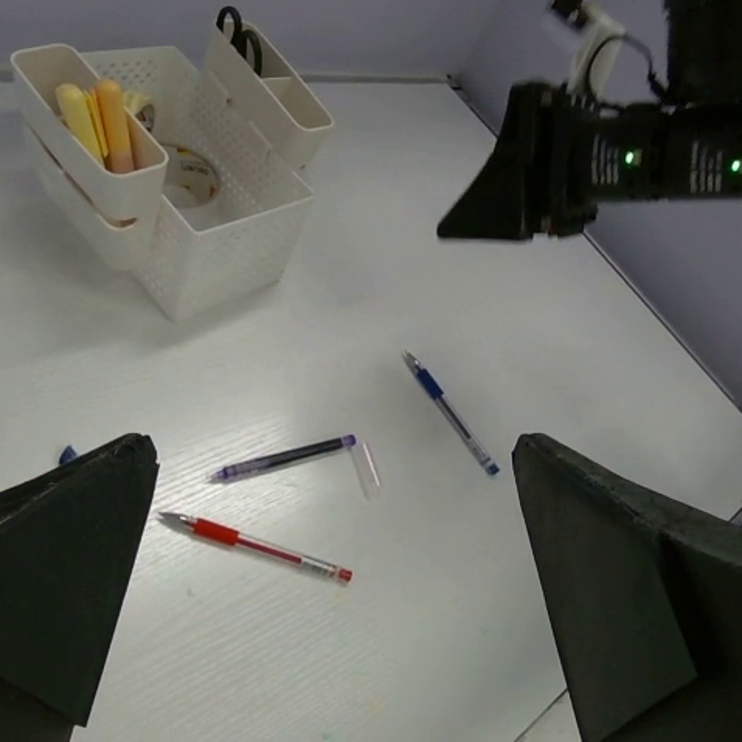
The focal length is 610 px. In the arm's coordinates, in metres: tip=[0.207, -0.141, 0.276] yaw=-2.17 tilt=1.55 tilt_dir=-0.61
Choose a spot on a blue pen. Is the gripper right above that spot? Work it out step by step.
Blue pen: at (423, 376)
Spot straight below the gripper: (176, 671)
Error right in the image: about 0.178 m
Error up in the image: about 0.259 m
Image right, in the arm's axes = (cos(yaw), sin(yaw)) = (cos(-2.17), sin(-2.17)) = (-0.564, -0.826)
Image up, in the arm's axes = (-sin(yaw), cos(yaw)) = (0.826, -0.564)
Move = error right * image right + error up * image up = 0.178 * (-0.564, -0.826) + 0.259 * (0.826, -0.564) = (0.114, -0.293) m
New position = tip + move = (0.207, -0.141) + (0.114, -0.293) = (0.321, -0.434) m
Distance to move = sqrt(0.114^2 + (-0.293)^2) = 0.314 m
Lined up (within 0.02 m)? 0.314 >= 0.02, so no
